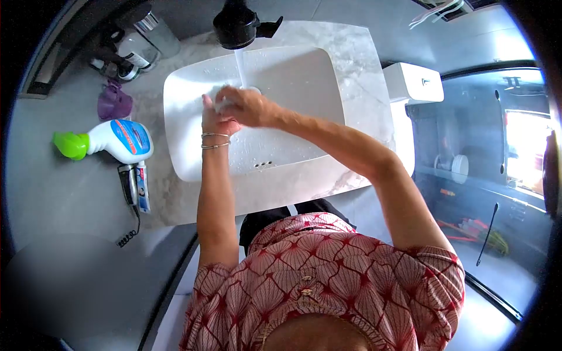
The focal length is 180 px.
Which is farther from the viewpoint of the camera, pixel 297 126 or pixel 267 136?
pixel 267 136

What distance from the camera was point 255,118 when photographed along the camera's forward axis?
0.278m

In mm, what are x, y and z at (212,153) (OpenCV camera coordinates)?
(-132, -42, 322)

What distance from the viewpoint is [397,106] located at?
3.353 ft

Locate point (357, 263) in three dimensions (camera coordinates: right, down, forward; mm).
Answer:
(87, 102, 178)

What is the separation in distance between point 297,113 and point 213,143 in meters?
0.166

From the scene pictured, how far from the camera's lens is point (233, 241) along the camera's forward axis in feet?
1.018

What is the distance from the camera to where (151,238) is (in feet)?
1.303

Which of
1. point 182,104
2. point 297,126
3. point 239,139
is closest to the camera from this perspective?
point 297,126

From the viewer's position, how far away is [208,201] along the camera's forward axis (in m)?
0.308

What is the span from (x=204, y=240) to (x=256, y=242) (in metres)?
0.142

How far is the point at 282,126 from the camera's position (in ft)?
0.924

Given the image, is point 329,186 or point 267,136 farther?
point 267,136

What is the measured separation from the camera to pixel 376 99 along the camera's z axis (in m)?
0.441

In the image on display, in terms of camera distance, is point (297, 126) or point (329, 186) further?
point (329, 186)

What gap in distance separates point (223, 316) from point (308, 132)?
0.282m

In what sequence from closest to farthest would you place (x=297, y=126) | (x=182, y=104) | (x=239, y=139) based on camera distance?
(x=297, y=126) → (x=182, y=104) → (x=239, y=139)

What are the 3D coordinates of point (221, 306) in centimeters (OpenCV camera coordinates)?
(-6.9, 15.1, 15.7)

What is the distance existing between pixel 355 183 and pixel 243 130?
14.05 inches

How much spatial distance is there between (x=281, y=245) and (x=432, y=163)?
210.5 cm

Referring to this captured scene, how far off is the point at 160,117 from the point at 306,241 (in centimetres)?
43.3

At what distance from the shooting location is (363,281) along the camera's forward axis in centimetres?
15.1

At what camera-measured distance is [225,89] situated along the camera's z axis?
0.282 m
